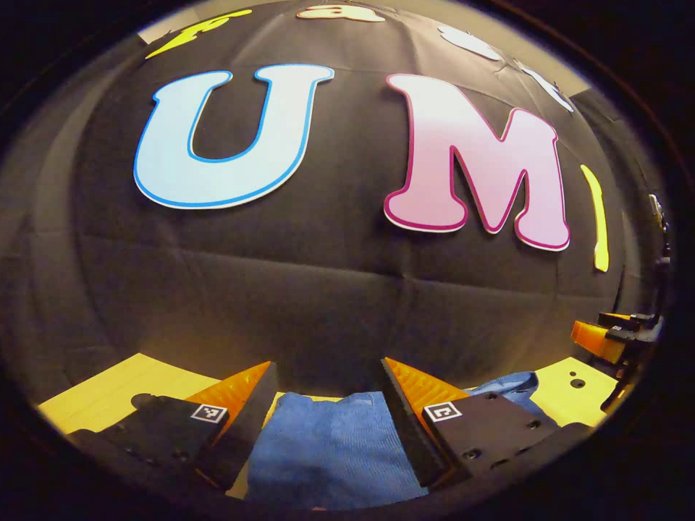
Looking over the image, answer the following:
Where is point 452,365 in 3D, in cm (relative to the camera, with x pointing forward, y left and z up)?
(24.6, -13.7, -15.0)

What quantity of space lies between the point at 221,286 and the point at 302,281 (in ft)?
0.281

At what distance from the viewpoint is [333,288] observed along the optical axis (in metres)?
0.218

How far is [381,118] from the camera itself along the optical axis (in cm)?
19.7

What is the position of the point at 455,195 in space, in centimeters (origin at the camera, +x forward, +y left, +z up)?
(21.0, -11.0, 7.4)

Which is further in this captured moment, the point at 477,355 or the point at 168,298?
the point at 477,355

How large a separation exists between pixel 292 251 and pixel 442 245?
148 millimetres

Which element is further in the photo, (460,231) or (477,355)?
(477,355)

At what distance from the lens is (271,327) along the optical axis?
22.1 centimetres

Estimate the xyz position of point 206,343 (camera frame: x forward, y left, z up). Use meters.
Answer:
(0.221, 0.165, -0.112)

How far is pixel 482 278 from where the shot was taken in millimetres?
230

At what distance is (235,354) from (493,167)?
391mm

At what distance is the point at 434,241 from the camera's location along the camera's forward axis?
21.9cm

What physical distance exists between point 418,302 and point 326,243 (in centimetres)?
11.5

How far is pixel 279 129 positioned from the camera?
7.29 inches

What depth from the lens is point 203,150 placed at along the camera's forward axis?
17.9 cm

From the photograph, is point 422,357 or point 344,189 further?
point 422,357

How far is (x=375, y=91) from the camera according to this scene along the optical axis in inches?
7.55

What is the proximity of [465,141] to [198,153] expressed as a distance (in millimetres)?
291

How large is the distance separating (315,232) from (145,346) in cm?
32.1

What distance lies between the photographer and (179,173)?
0.589 ft
